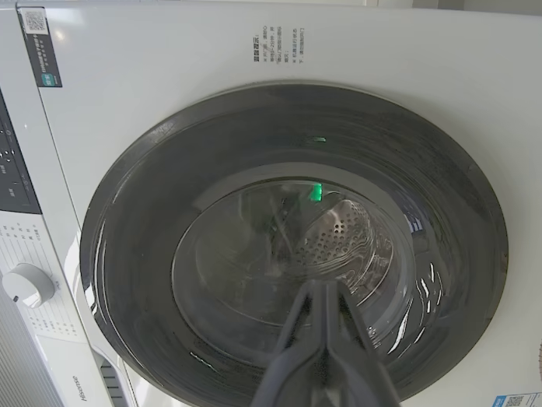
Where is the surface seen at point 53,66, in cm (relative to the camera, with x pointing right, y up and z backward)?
(-19.0, 11.9, -35.9)

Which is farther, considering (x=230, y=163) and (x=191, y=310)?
(x=191, y=310)

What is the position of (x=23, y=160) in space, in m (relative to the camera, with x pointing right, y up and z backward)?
(-0.244, 0.042, -0.405)

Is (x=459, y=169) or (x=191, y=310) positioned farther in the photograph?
(x=191, y=310)

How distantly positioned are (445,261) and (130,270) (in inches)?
13.37

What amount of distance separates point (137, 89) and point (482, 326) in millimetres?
458

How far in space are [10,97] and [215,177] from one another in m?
0.20

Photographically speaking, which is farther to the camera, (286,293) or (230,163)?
(286,293)

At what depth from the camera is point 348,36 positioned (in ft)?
1.10

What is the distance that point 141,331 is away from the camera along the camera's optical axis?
46.0 cm

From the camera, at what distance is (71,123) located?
1.261 ft

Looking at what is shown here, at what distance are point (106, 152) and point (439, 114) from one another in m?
0.33

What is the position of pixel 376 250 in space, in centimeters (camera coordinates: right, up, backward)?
(13.0, -5.9, -46.0)

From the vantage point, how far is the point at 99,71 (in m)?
0.36

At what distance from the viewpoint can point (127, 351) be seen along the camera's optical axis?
467 millimetres

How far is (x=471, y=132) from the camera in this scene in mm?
369

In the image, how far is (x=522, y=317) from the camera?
0.47 m

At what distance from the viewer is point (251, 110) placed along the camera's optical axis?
0.32 m

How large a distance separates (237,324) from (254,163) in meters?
0.25

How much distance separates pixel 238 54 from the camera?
34.8 cm

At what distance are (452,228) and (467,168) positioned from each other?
0.227 ft
